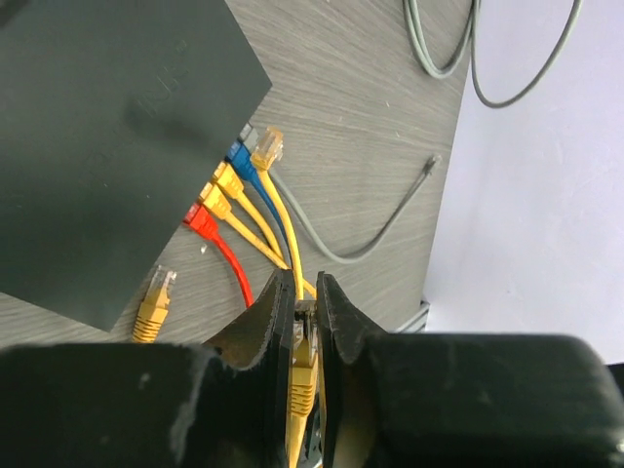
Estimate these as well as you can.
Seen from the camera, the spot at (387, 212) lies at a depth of 47 cm.
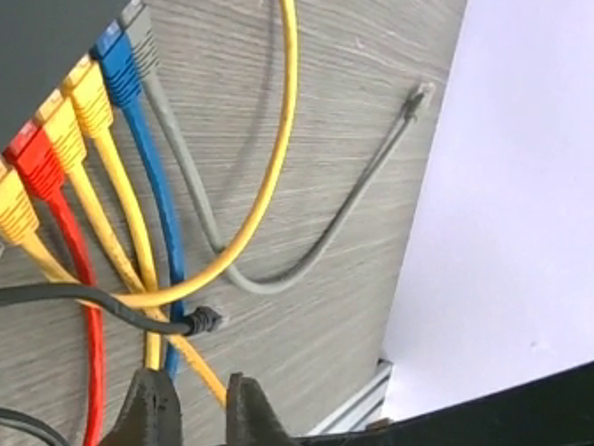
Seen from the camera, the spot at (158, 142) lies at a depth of 27 cm.
